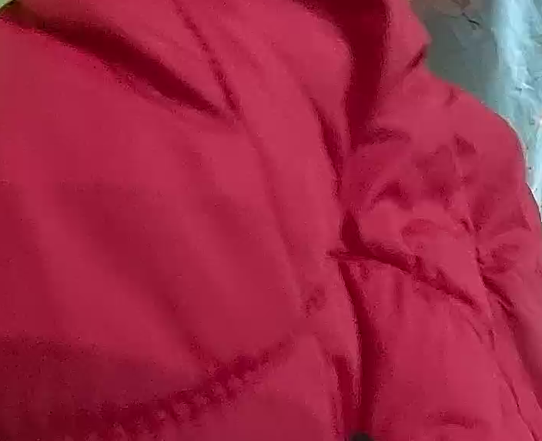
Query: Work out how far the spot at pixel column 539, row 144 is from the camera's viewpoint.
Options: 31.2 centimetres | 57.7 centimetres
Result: 57.7 centimetres
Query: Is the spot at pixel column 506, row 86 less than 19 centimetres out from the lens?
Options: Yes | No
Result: No
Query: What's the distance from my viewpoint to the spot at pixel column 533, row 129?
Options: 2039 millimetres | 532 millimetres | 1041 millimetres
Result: 532 millimetres
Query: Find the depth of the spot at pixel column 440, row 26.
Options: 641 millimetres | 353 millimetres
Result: 353 millimetres
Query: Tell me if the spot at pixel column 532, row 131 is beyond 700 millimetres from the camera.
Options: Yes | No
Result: No
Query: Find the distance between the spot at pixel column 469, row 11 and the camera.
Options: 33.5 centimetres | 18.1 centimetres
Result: 33.5 centimetres
